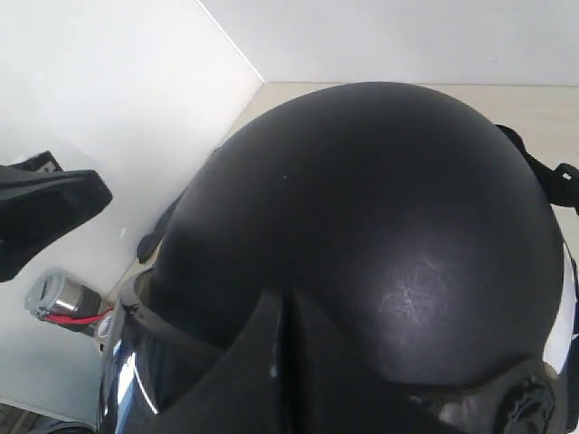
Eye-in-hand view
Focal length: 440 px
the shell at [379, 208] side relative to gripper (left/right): right
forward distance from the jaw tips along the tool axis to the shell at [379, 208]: 40 millimeters
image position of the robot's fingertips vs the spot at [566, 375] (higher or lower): higher
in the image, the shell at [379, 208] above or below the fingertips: above
